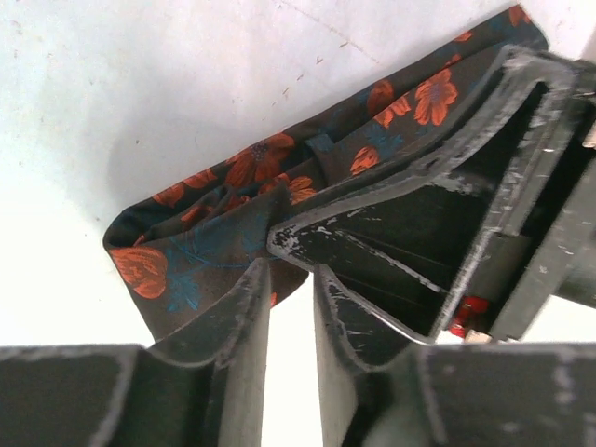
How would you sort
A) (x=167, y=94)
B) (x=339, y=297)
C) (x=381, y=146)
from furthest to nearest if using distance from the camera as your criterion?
(x=381, y=146)
(x=167, y=94)
(x=339, y=297)

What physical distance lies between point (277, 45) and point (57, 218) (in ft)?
0.431

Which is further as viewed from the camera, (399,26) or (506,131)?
(399,26)

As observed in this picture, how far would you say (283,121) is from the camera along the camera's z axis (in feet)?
0.699

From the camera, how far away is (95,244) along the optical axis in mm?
173

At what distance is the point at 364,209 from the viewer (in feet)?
0.501

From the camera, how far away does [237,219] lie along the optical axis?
16.3 cm

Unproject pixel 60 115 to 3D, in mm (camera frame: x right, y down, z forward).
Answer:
(-94, -43, 157)

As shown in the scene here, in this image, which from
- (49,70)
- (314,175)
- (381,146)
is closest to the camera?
(49,70)

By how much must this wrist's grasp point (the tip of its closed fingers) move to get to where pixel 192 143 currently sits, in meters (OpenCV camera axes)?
(-0.047, -0.056, 0.039)

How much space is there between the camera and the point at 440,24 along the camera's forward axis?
26.3 cm

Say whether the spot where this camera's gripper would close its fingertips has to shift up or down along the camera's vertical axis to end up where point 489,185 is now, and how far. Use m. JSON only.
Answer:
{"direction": "up", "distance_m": 0.030}

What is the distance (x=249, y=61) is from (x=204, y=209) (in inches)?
3.05

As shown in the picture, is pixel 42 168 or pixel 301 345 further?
pixel 301 345

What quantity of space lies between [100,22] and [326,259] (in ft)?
0.433

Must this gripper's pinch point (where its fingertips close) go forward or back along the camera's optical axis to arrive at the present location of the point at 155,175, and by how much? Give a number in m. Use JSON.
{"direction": "forward", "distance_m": 0.032}

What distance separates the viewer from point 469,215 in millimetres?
136

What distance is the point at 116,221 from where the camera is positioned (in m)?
0.165

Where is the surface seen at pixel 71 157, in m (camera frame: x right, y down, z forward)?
(-0.093, -0.027, 0.162)

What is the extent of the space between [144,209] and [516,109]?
147mm

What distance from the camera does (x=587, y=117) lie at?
103 millimetres

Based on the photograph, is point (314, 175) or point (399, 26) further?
point (399, 26)

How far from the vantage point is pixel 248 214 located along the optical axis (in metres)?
0.167

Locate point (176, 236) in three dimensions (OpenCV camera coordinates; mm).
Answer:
(-44, 5, 144)

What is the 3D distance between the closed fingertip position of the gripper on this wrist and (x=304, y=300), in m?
0.100

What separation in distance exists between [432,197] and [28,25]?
0.160 m

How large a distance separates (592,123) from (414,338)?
90 millimetres
